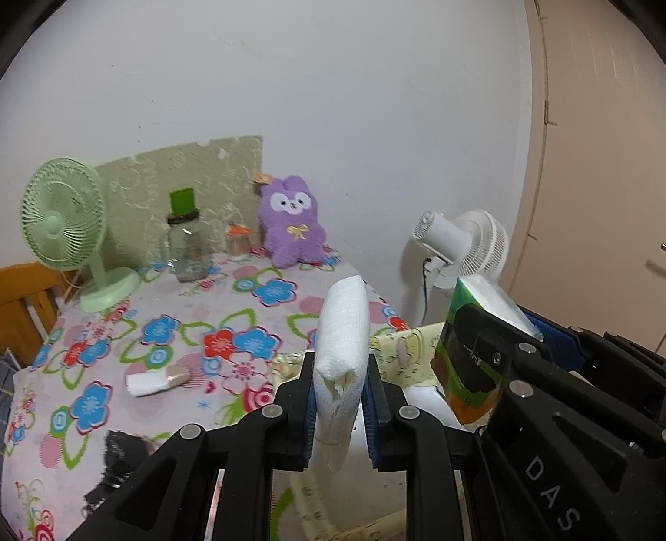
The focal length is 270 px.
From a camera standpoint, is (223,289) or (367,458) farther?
(223,289)

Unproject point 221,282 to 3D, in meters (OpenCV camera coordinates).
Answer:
(-0.226, 0.021, 0.510)

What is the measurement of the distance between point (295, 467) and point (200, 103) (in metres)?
0.68

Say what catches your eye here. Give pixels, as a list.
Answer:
- bench [15,295]

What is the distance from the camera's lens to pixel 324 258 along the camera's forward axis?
603mm

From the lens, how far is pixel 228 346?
1.156 ft

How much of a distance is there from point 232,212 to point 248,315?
32.2cm

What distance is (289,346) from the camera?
1.179ft

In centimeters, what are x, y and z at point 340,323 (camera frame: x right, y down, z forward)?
(0.3, 2.1, 10.4)

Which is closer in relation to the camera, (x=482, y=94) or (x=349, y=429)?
(x=349, y=429)

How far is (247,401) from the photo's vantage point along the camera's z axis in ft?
0.89

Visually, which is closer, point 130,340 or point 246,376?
point 246,376

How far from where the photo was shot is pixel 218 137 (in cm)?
53.2

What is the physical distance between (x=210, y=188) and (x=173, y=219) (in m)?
0.16

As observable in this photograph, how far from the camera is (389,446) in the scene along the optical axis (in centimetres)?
6.4

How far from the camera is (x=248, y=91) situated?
504 mm

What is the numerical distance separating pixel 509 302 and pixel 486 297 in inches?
0.52

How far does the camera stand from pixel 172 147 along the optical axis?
1.628 ft
